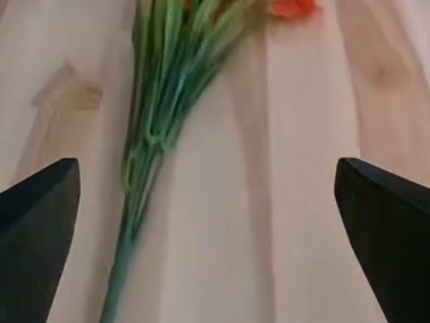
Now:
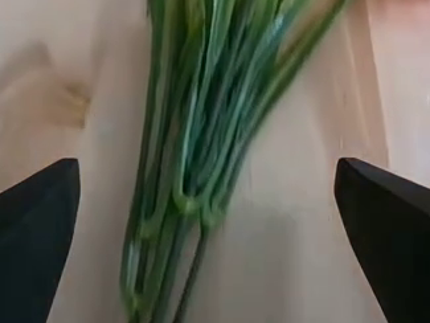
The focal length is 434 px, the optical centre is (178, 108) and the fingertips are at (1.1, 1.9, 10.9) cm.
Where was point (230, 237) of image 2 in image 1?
[177, 173]
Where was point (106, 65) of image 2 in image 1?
[110, 73]
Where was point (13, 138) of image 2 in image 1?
[60, 119]
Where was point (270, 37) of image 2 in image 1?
[200, 53]
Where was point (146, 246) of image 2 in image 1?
[133, 161]
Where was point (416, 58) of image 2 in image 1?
[293, 60]
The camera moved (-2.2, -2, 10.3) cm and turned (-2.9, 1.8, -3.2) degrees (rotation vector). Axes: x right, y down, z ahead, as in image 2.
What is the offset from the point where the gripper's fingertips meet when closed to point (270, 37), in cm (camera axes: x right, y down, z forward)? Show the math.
Same point in image 1: (200, 53)
Lens distortion: small
With the camera's turn undone = (200, 53) rotated by (2.9, -1.8, 3.2) degrees = (190, 32)
Parallax in x = 190 - 270 = -80 px
Pixels from centre = 190 - 178 = 12 px
Depth = (focal length * move right - pixels from centre * move ahead) / parallax = (434 * (-2.2) - 12 * 10.3) / (-80) = (-954.8 - 123.6) / (-80) = -1078.4 / (-80) = 13.5 cm
Right of the camera = (x - centre x) * depth / focal length = (270 - 178) * 13.5 / 434 = 2.9 cm
Down from the camera = (y - centre y) * depth / focal length = (37 - 108) * 13.5 / 434 = -2.2 cm
From the fingertips = (right, down, depth) - fingertips = (2.9, -2.2, 13.5) - (1.1, 1.9, 10.9) = (1.8, -4.1, 2.6) cm
Would the fingertips close on that exact spot? no
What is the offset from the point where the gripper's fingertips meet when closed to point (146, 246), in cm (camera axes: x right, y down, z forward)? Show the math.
Same point in image 1: (133, 161)
Lens distortion: small
With the camera's turn undone = (133, 161) rotated by (2.9, -1.8, 3.2) degrees = (117, 136)
Parallax in y = 136 - 246 = -110 px
Pixels from centre = 136 - 108 = 28 px
Depth = (focal length * move down - pixels from centre * move ahead) / parallax = (434 * (-2) - 28 * 10.3) / (-110) = (-868 - 288.4) / (-110) = -1156.4 / (-110) = 10.5 cm
Right of the camera = (x - centre x) * depth / focal length = (146 - 178) * 10.5 / 434 = -0.8 cm
Down from the camera = (y - centre y) * depth / focal length = (246 - 108) * 10.5 / 434 = 3.3 cm
From the fingertips = (right, down, depth) - fingertips = (-0.8, 3.3, 10.5) - (1.1, 1.9, 10.9) = (-1.9, 1.4, -0.4) cm
Would the fingertips close on that exact spot? maybe
